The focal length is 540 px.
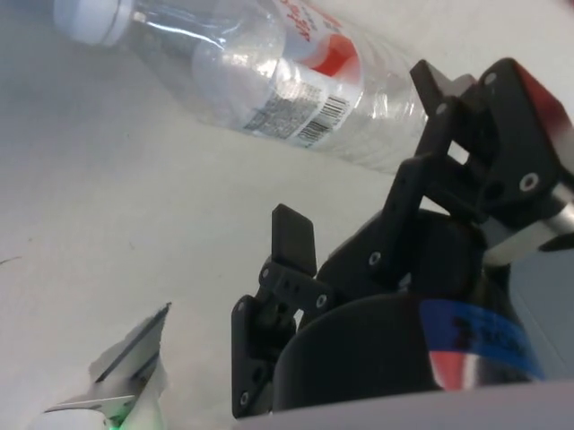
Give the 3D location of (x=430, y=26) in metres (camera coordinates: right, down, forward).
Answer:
(0.082, -0.116, 0.320)

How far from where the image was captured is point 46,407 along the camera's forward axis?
545 millimetres

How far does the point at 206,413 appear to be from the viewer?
811mm

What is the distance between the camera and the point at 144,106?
0.292m

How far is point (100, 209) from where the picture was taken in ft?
1.140

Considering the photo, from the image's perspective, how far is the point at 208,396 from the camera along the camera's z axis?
0.746m

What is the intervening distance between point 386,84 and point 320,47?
0.046m

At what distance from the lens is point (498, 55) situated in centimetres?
36.5

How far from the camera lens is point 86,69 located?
261 mm

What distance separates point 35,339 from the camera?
17.79 inches

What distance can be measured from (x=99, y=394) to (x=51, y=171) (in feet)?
1.123

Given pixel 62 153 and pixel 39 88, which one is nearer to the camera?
pixel 39 88

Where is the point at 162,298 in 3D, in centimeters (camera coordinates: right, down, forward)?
(-10.9, 6.4, 47.4)

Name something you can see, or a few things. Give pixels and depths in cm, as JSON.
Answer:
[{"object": "bottle", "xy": [269, 72], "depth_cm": 22.2}]

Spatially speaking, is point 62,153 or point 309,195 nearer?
point 62,153

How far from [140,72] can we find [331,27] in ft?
0.320

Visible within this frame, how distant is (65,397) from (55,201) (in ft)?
1.018
